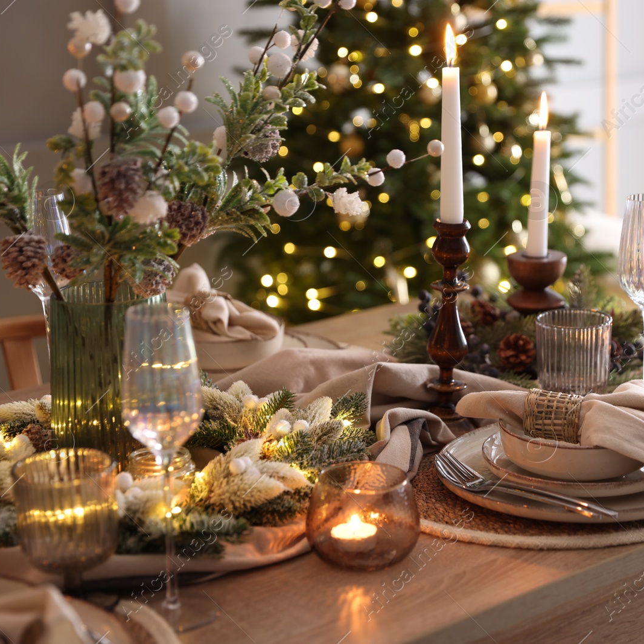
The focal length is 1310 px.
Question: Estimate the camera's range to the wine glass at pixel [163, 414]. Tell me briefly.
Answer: Somewhere near 3.7 ft.

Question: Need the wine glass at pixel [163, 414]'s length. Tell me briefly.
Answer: Around 0.9 ft long.

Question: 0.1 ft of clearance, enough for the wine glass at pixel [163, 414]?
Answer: No.

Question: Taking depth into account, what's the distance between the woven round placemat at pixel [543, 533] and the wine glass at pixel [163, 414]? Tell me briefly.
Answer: Straight line: 1.3 ft.

